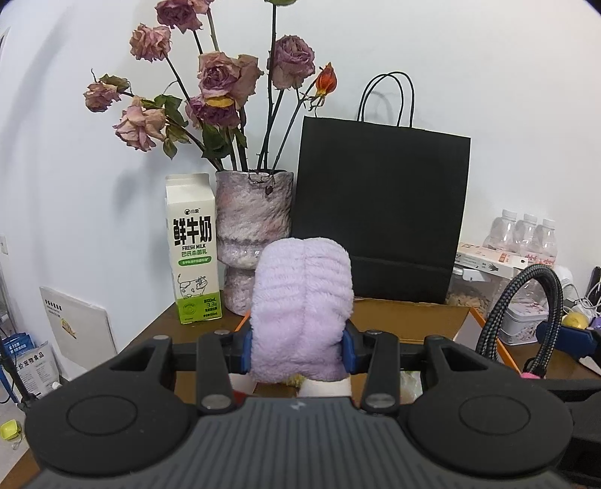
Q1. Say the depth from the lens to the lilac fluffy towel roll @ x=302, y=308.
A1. 12 centimetres.

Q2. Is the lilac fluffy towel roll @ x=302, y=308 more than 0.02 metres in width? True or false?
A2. True.

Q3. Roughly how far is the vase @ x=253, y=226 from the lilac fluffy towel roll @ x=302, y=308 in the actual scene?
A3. 29 centimetres.

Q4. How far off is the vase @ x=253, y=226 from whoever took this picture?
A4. 40 centimetres.

